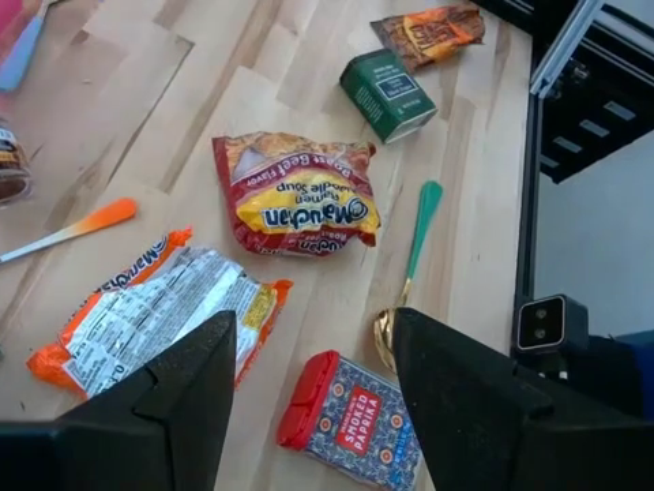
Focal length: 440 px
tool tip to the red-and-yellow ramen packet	225 mm
